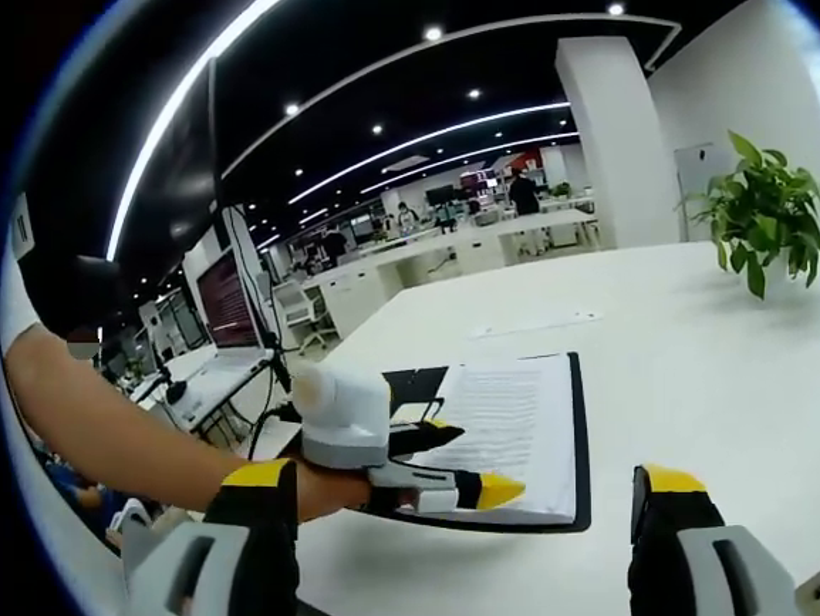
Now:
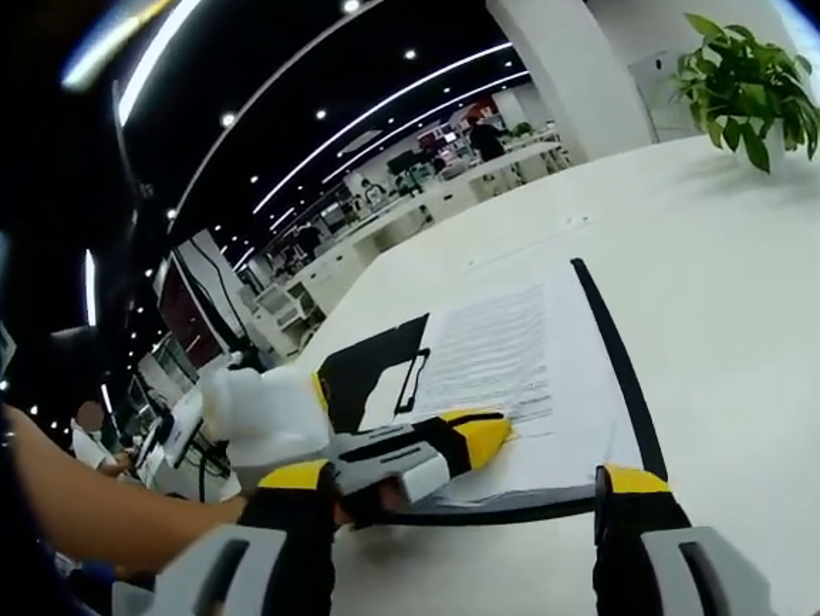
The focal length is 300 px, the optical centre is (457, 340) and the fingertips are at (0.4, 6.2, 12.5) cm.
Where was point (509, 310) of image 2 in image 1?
[511, 384]
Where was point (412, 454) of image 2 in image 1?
[437, 480]
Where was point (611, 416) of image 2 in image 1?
[564, 482]
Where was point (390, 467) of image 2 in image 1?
[416, 481]
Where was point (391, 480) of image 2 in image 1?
[412, 490]
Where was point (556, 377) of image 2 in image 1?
[534, 446]
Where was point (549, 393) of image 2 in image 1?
[526, 456]
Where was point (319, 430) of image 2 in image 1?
[384, 433]
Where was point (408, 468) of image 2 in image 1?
[428, 489]
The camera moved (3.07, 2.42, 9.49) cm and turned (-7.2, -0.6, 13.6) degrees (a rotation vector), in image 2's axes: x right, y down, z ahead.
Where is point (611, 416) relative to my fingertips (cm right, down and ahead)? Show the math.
Same point in image 1: (564, 482)
Lens distortion: too large to triangulate
Depth by eye ≈ 17.7 cm
Right of the camera ≈ 10.2 cm
Down from the camera ≈ 5.0 cm
Offset = (right, down, depth) - fingertips = (10.2, 5.0, 17.7) - (0.4, 6.2, 12.5) = (9.8, -1.2, 5.2) cm
Between the fingers? no
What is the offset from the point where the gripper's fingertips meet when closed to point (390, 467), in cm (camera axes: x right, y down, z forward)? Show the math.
Same point in image 1: (416, 481)
Lens distortion: too large to triangulate
Depth by eye ≈ 15.2 cm
Right of the camera ≈ -3.7 cm
Down from the camera ≈ 7.0 cm
Offset = (right, down, depth) - fingertips = (-3.7, 7.0, 15.2) - (0.4, 6.2, 12.5) = (-4.1, 0.8, 2.7) cm
Between the fingers? no
